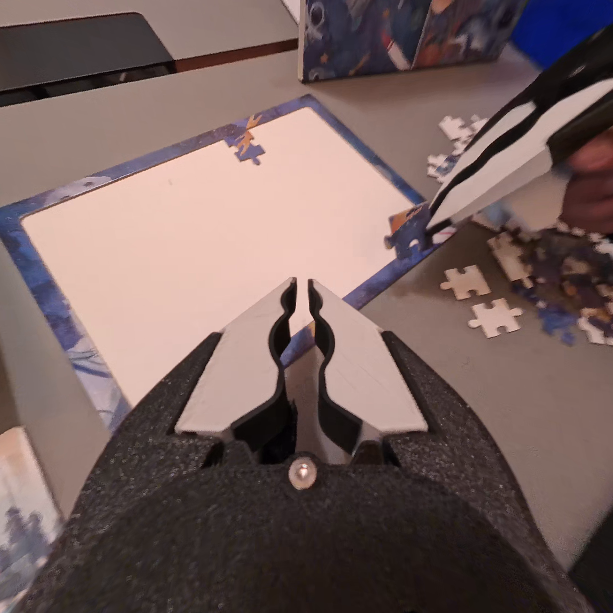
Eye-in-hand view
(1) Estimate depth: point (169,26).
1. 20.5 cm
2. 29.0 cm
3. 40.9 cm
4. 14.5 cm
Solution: 2.
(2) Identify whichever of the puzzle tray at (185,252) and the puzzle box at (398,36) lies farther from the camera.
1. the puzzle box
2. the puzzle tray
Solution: 1.
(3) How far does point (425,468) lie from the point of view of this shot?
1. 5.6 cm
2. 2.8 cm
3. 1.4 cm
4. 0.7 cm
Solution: 1.
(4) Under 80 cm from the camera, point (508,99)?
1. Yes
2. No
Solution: 1.
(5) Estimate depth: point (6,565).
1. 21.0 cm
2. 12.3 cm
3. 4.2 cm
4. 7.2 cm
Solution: 2.
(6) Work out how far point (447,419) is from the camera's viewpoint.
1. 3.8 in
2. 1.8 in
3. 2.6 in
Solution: 3.
